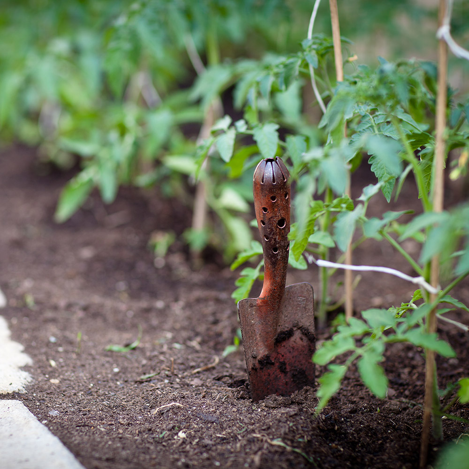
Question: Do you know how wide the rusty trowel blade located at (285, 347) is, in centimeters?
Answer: about 8.1 cm

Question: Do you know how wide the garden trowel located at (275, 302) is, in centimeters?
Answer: about 8.1 cm

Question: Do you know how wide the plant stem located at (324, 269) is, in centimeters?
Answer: about 1.0 cm

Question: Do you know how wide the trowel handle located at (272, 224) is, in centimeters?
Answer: about 3.2 cm

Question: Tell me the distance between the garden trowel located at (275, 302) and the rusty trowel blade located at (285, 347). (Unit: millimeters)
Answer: about 56 mm

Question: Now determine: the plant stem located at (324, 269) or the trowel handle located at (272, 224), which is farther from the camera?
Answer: the plant stem

